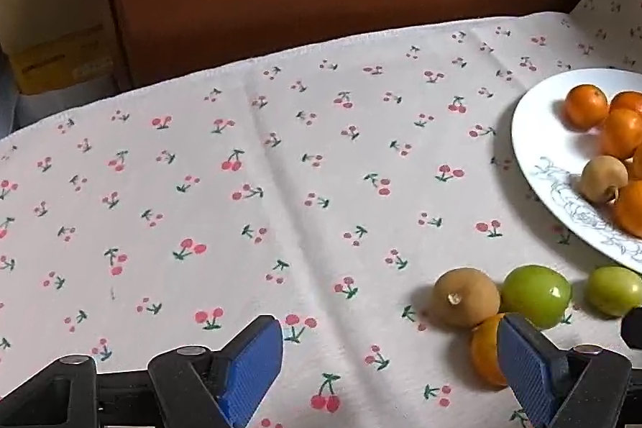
To grasp the brown fruit at <464, 295>, the gripper must open about 0.031 m.
The green fruit at <536, 291> and the brown fruit at <464, 295> are 0.033 m apart.
The scene depth at the brown fruit at <464, 295> is 0.234 m.
Looking through the camera, the green fruit at <536, 291> is about 0.235 m away.
